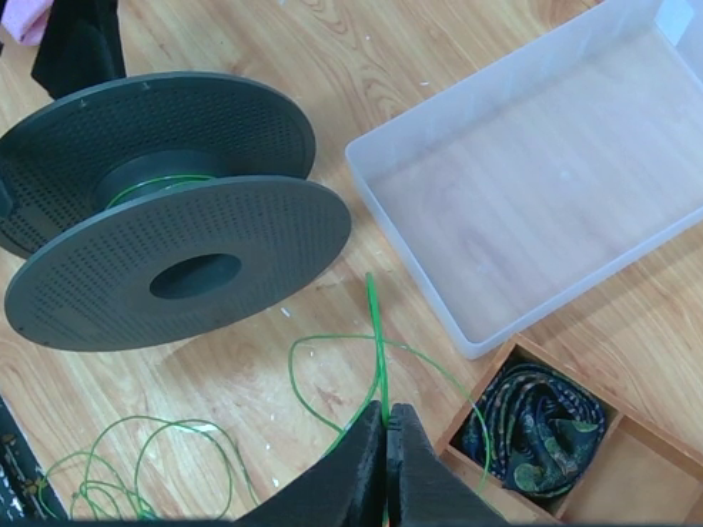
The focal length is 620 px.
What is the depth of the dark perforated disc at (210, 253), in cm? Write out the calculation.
Actual size ≈ 18.1 cm
Endpoints: (8, 313), (348, 213)
Apparent size = √((348 − 8)² + (313 − 213)²) = 354 px
Distance = focal length × actual size ÷ apparent size = 620 × 18.1 ÷ 354 = 31.7 cm
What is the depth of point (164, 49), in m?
0.51
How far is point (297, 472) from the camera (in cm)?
44.3
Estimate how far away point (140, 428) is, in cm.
45.1
